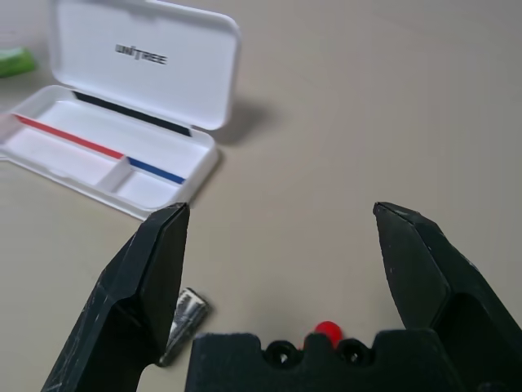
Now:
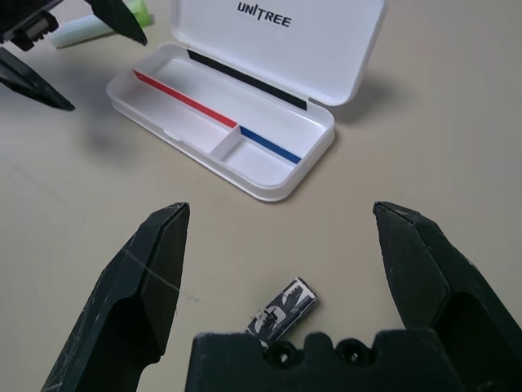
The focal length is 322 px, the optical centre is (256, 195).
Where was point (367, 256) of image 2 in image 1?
[251, 257]
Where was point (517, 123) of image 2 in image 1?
[364, 130]
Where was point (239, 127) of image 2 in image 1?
[127, 158]
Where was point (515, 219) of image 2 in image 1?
[367, 206]
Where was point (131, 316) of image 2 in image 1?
on the gripper
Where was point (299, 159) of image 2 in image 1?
[184, 180]
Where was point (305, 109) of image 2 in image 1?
[189, 135]
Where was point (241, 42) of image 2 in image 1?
[123, 80]
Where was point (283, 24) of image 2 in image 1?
[159, 62]
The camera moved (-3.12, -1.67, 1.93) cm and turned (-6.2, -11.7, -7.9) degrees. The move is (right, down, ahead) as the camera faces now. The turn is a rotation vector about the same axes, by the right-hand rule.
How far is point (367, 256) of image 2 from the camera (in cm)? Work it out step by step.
In image 1: (251, 257)
Lens distortion: small
Without the rotation = (251, 257) rotated by (6.2, 11.7, 7.9) degrees = (311, 225)
Parallax in x = 311 - 367 = -56 px
Pixels from centre = 311 - 256 = 55 px
Depth = (focal length * move right - pixels from centre * move ahead) / parallax = (322 * (-3.12) - 55 * 1.93) / (-56) = (-1004.64 - 106.15) / (-56) = -1110.79 / (-56) = 19.8 cm
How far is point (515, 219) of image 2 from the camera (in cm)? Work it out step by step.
In image 1: (367, 206)
Lens distortion: small
Without the rotation = (367, 206) rotated by (6.2, 11.7, 7.9) degrees = (447, 192)
Parallax in x = 447 - 515 = -68 px
Pixels from centre = 447 - 256 = 191 px
Depth = (focal length * move right - pixels from centre * move ahead) / parallax = (322 * (-3.12) - 191 * 1.93) / (-68) = (-1004.64 - 368.63) / (-68) = -1373.27 / (-68) = 20.2 cm
